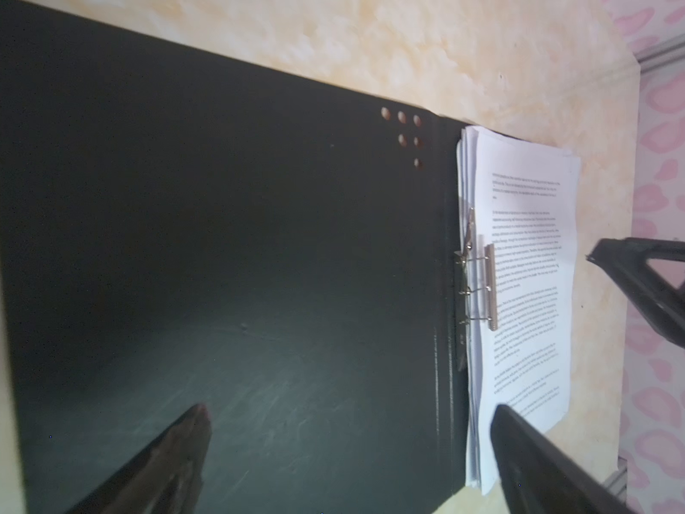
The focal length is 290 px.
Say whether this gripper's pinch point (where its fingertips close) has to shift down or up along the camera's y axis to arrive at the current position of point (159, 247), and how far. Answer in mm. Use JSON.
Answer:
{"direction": "up", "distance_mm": 55}

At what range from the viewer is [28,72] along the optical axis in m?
0.110

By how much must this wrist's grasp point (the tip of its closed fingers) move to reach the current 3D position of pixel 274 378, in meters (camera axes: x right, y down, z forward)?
(-0.039, 0.013, 0.068)

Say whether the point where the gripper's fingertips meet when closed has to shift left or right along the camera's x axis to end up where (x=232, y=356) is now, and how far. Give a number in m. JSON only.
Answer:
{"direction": "left", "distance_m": 0.058}

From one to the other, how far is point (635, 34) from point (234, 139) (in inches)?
29.78

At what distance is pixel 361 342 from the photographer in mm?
192

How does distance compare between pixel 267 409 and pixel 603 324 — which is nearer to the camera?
pixel 267 409

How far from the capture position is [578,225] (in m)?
0.396

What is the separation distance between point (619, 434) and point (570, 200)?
506mm

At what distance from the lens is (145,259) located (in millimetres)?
129

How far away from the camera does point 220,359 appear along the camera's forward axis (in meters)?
0.147

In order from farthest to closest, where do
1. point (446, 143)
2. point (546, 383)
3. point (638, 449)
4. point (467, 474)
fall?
point (638, 449), point (546, 383), point (467, 474), point (446, 143)

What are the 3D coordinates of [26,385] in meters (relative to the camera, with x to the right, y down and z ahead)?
(-0.119, 0.045, 0.111)

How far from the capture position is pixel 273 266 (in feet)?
0.525

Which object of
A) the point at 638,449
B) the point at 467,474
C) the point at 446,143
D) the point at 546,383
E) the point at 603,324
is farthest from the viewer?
the point at 638,449

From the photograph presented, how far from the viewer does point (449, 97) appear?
0.243m

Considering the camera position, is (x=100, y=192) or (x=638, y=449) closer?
(x=100, y=192)

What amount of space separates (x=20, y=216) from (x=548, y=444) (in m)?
0.186

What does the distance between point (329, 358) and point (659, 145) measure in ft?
2.511

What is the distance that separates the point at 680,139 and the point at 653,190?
0.089 metres

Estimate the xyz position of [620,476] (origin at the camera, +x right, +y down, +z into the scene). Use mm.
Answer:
(515, 378, 520)

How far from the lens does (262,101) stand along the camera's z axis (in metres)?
0.156

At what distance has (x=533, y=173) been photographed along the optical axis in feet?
1.043

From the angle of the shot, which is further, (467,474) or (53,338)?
(467,474)

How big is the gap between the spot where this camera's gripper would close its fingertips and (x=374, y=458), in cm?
13.6

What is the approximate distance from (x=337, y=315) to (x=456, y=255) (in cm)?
12.3

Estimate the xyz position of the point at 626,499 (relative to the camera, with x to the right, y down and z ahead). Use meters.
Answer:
(0.547, 0.434, 0.541)
